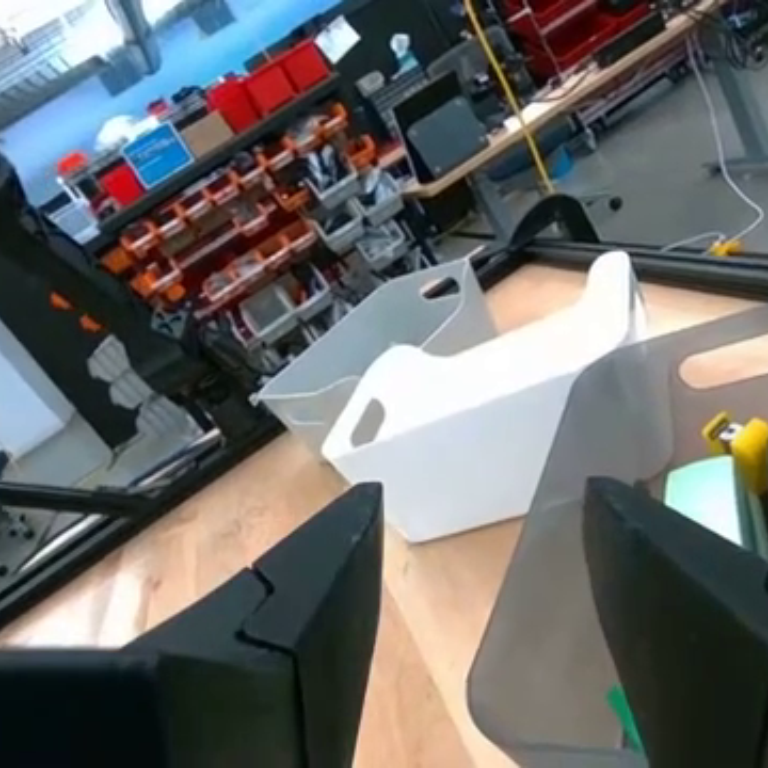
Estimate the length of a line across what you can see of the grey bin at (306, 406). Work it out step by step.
True span ≈ 20.3 cm
Opposite edges: (279, 419), (476, 284)
Apparent span = √((476 - 279)² + (419 - 284)²) = 239 px
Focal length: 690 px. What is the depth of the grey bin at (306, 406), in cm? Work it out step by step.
Depth = focal length × true span / apparent span = 690 × 20.3 / 239 = 58.6 cm
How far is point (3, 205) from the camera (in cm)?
56.6
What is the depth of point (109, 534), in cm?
72.8
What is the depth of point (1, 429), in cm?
477.0
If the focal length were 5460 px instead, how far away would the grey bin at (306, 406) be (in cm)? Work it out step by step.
Depth = focal length × true span / apparent span = 5460 × 20.3 / 239 = 463.8 cm
